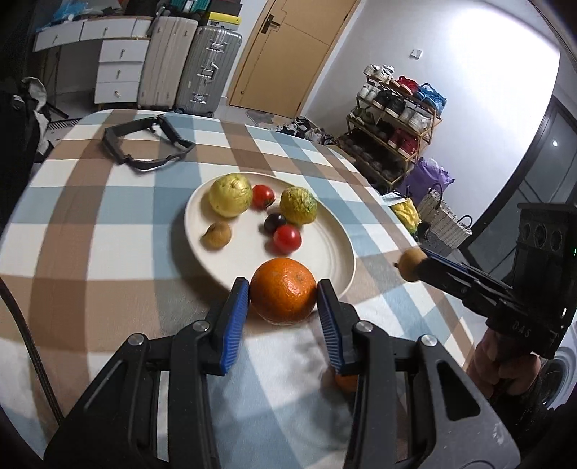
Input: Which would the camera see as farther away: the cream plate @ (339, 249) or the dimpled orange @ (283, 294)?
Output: the cream plate
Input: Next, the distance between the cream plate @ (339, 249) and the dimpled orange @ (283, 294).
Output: 8.2 inches
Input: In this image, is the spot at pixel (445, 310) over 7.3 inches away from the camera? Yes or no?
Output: yes
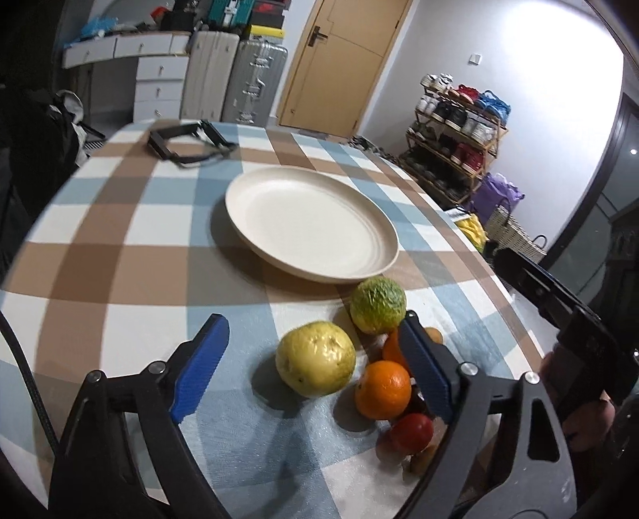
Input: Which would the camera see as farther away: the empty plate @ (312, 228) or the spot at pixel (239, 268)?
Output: the empty plate @ (312, 228)
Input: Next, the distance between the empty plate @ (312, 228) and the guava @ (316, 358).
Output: 7.6 inches
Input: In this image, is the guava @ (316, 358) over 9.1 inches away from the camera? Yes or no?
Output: no
